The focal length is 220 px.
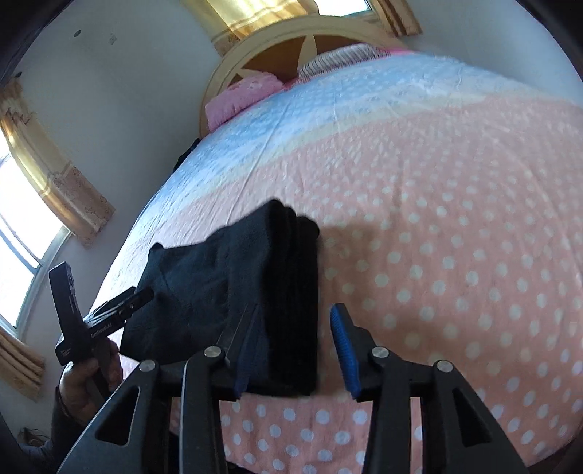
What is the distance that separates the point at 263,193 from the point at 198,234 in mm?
141

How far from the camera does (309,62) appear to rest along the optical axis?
43.76 inches

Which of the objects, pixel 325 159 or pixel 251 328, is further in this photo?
pixel 325 159

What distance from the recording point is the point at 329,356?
0.136 meters

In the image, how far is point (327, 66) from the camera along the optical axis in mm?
1012

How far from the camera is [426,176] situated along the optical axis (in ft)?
0.579

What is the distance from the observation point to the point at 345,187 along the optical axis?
0.228m

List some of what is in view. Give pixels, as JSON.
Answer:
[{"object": "pants", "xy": [279, 291]}]

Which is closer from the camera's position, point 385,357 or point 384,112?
point 385,357

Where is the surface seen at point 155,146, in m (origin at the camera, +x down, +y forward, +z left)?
(-1.057, 1.763, 1.398)

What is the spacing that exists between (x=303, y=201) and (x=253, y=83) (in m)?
1.359

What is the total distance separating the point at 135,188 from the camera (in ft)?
5.011

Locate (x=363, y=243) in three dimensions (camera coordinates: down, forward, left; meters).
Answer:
(-0.005, 0.170, -0.055)

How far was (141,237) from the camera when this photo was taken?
24.08 inches

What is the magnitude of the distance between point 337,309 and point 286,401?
85mm

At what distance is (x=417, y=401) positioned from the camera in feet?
0.302

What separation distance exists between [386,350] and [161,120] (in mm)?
2433

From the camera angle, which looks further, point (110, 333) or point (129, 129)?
point (129, 129)
